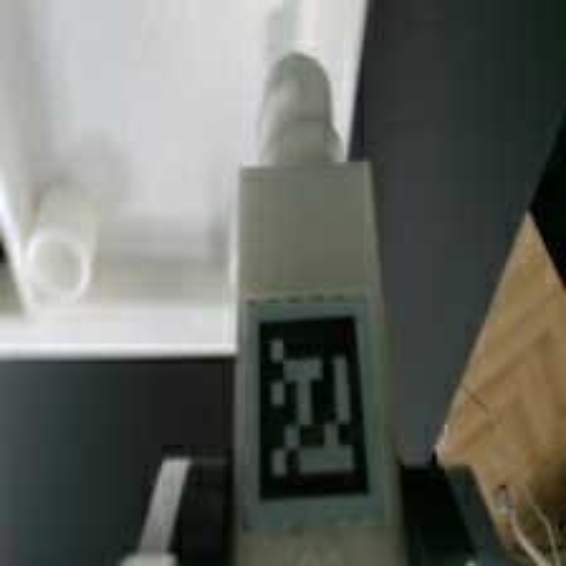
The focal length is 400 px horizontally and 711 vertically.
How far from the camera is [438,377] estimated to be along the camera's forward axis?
0.361 metres

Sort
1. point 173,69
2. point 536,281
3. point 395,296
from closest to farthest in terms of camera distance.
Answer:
point 173,69 → point 395,296 → point 536,281

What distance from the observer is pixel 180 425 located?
13.63 inches

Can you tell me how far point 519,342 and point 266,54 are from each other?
71.11 inches

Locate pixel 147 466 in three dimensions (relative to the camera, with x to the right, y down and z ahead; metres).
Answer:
(-0.127, 0.096, 0.365)

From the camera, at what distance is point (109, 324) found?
248mm

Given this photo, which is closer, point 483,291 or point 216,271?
point 216,271

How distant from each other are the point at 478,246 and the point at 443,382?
93 mm

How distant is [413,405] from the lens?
37.3 centimetres

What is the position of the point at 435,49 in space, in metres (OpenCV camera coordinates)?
(0.086, -0.075, 0.231)

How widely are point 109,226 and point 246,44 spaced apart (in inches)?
4.31

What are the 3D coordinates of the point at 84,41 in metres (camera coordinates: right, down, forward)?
(-0.103, -0.068, 0.203)

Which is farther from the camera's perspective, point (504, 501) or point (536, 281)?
point (504, 501)

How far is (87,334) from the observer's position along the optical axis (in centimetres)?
24.8

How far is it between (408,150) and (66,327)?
22.3 centimetres

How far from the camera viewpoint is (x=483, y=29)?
9.06 inches

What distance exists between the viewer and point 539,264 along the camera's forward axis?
1539 mm

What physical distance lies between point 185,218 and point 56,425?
0.168 metres

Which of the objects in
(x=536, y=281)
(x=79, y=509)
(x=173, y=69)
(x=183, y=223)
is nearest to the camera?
(x=173, y=69)

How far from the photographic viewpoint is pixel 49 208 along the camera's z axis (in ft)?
0.776

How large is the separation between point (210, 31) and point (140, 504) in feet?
0.931

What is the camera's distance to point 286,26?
0.213 m
